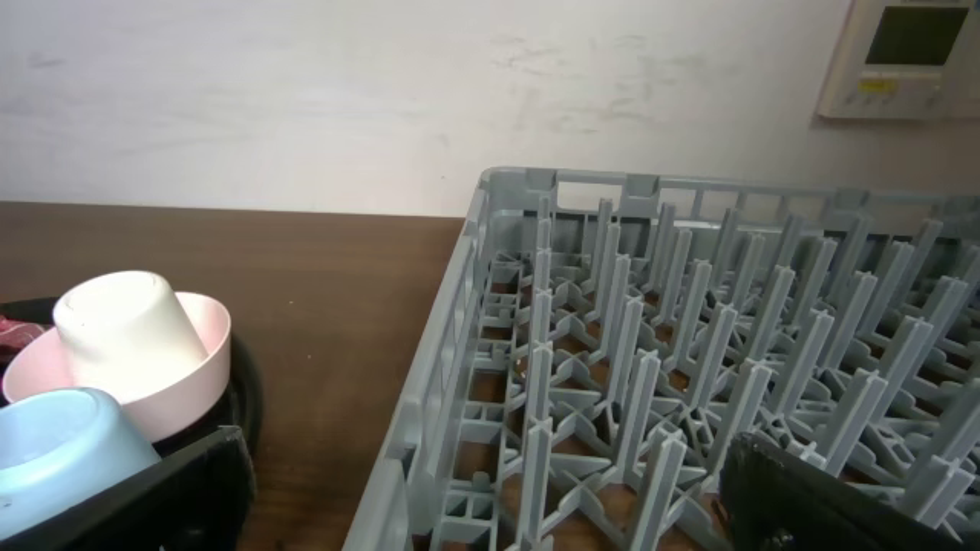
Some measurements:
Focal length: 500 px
The small white cup at (133, 349): still ahead of the fingertips after they advance 4 inches in the direction they face?
Options: Yes | No
Yes
Determine if the small white cup at (133, 349) is positioned left of the end effector.
Options: Yes | No
Yes
